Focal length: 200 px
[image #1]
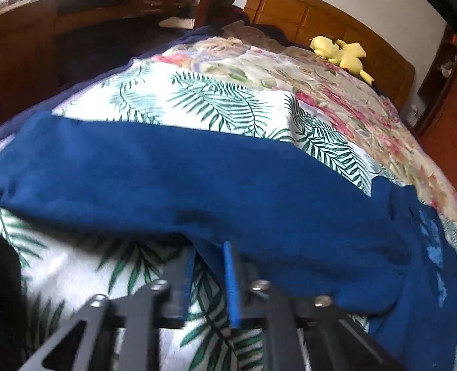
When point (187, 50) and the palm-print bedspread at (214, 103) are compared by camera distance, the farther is point (187, 50).
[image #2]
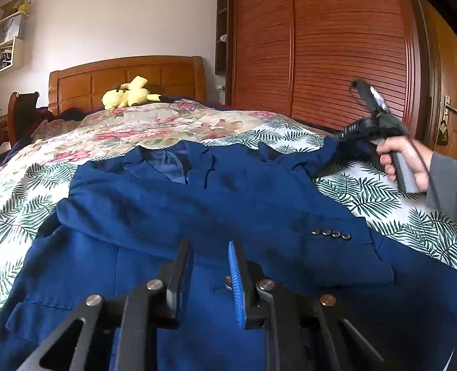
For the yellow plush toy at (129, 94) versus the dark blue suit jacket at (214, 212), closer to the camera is the dark blue suit jacket.
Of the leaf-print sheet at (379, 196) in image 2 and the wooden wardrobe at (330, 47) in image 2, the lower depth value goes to the leaf-print sheet.
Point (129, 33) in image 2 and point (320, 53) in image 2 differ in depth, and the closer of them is point (320, 53) in image 2.
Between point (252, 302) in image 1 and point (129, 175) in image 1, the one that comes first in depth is point (252, 302) in image 1.
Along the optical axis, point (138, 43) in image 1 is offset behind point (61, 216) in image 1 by 708 mm.
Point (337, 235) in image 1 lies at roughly 132 mm from the camera.
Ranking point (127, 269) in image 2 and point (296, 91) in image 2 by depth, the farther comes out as point (296, 91) in image 2.
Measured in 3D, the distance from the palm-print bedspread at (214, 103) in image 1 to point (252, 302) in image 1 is 233 mm.
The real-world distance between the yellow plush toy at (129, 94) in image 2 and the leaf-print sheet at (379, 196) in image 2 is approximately 1655 mm.
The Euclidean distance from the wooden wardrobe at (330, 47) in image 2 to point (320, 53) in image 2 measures 72 mm.
